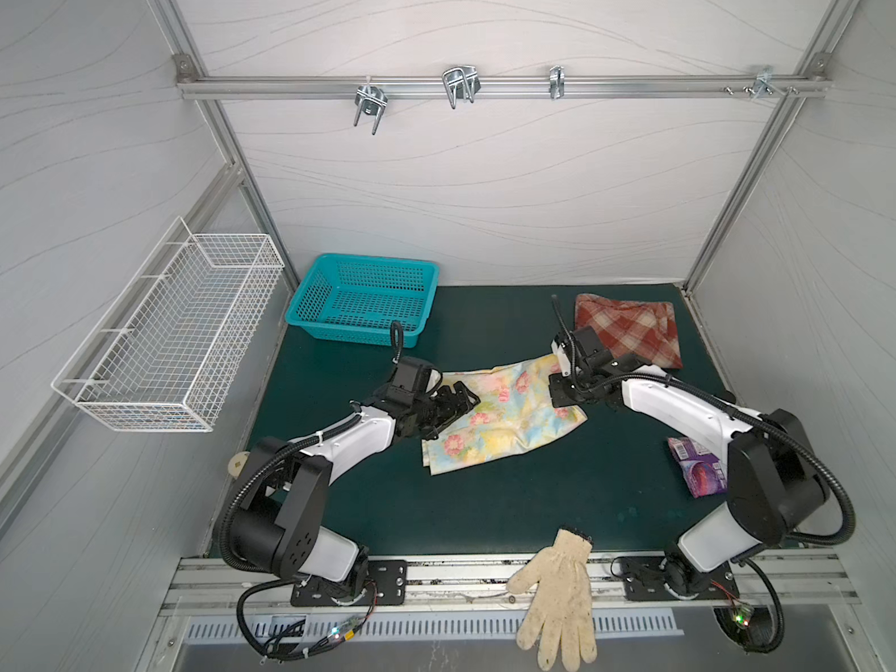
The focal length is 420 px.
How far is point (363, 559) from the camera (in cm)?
66.9
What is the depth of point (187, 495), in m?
0.795
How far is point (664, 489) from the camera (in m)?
0.871
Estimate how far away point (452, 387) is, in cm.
84.1
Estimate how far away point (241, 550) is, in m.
0.438
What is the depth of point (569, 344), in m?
0.715
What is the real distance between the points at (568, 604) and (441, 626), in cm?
22.4
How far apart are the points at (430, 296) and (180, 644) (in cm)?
81.1
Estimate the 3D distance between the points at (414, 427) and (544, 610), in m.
0.391
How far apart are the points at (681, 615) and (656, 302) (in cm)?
73.2
